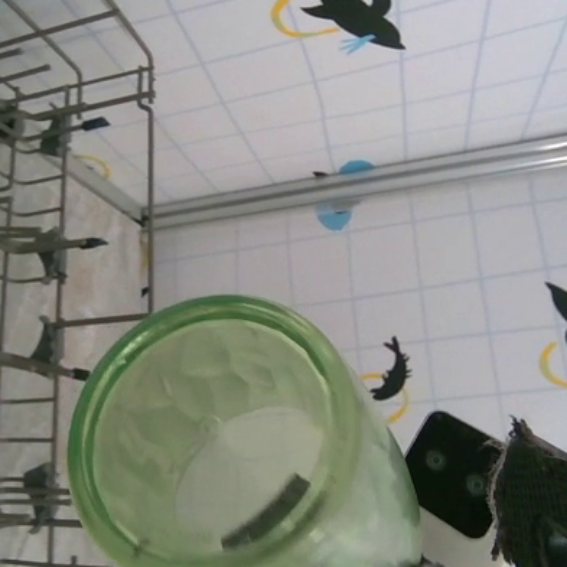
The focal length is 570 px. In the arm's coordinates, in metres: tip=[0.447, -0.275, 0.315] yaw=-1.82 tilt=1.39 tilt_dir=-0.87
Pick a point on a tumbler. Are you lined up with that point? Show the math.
Tumbler: at (235, 459)
Where the gripper would land if lowered straight down: (73, 474)
Error right in the picture ~ 0.012 m
Error up in the picture ~ 0.003 m
Picture right, in the arm's axes = (cos(yaw), sin(yaw)) = (cos(-1.82), sin(-1.82)) = (-0.247, -0.969)
Picture up, in the arm's axes = (-sin(yaw), cos(yaw)) = (0.969, -0.247)
Move = error right * picture right + error up * picture up = 0.012 * (-0.247, -0.969) + 0.003 * (0.969, -0.247) = (0.000, -0.012) m
New position = tip + move = (0.447, -0.275) + (0.000, -0.012) = (0.447, -0.287) m
Length of the move = sqrt(0.000**2 + (-0.012)**2) = 0.012 m
Lined up (within 0.02 m)? 0.012 < 0.02, so yes
